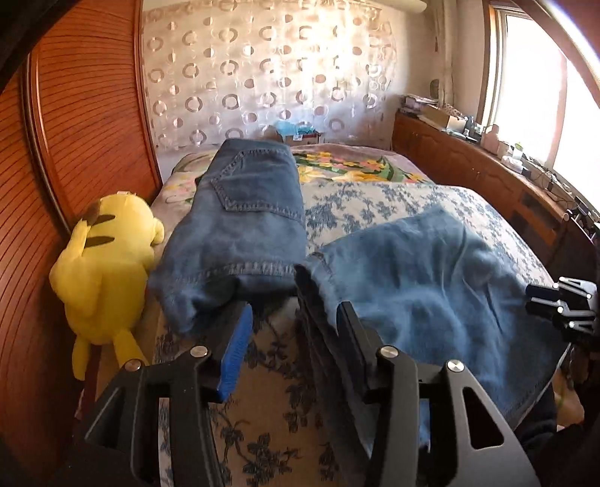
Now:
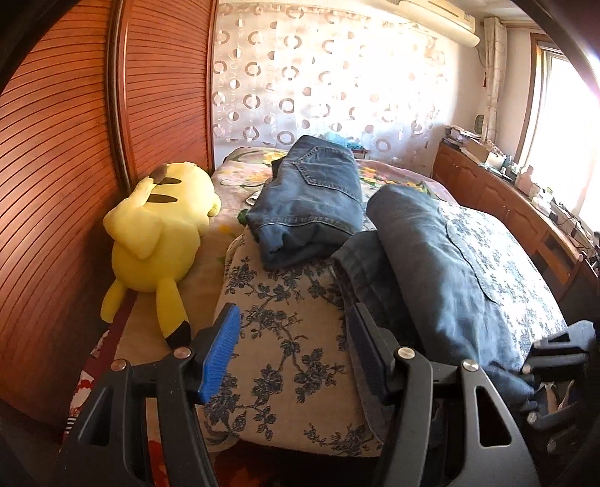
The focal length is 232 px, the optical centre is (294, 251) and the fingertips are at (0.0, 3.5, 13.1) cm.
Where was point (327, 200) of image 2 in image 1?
[249, 232]
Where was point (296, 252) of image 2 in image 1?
[219, 311]
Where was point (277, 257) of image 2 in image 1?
[197, 324]
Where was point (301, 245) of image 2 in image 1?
[223, 303]
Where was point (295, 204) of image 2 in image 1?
[204, 252]
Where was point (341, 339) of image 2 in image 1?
[291, 418]
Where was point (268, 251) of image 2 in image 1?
[179, 327]
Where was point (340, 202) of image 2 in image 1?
[268, 230]
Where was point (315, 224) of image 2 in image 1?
[231, 278]
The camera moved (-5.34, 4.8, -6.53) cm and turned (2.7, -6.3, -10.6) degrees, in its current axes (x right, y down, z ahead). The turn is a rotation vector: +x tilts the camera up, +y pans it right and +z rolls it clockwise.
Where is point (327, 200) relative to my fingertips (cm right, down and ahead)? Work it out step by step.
Same point in image 1: (249, 232)
Lens distortion: small
Corrected for the turn = (249, 232) rotated by (-2.7, 6.3, 10.6) degrees = (278, 238)
Disparity in x = 278 - 327 = -49 px
Pixels from centre = 278 - 294 = -16 px
Depth = (focal length * move right - pixels from centre * move ahead) / disparity = (232 * (-5.34) - (-16) * (-6.53)) / (-49) = (-1238.88 - 104.48) / (-49) = -1343.36 / (-49) = 27.4 cm
Right of the camera = (x - centre x) * depth / focal length = (327 - 294) * 27.4 / 232 = 3.9 cm
Down from the camera = (y - centre y) * depth / focal length = (200 - 251) * 27.4 / 232 = -6.0 cm
From the fingertips = (right, down, depth) - fingertips = (3.9, -6.0, 27.4) - (0.0, 3.5, 13.1) = (3.9, -9.5, 14.3) cm
Would closing now pinch that exact spot? no
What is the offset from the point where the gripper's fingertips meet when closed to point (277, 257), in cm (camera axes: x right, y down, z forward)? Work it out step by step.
Same point in image 1: (197, 324)
Lens distortion: too large to triangulate
Depth ~ 24.4 cm
Right of the camera = (x - centre x) * depth / focal length = (277 - 294) * 24.4 / 232 = -1.8 cm
Down from the camera = (y - centre y) * depth / focal length = (257 - 251) * 24.4 / 232 = 0.6 cm
From the fingertips = (right, down, depth) - fingertips = (-1.8, 0.6, 24.4) - (0.0, 3.5, 13.1) = (-1.8, -2.9, 11.3) cm
Would closing now pinch that exact spot? no
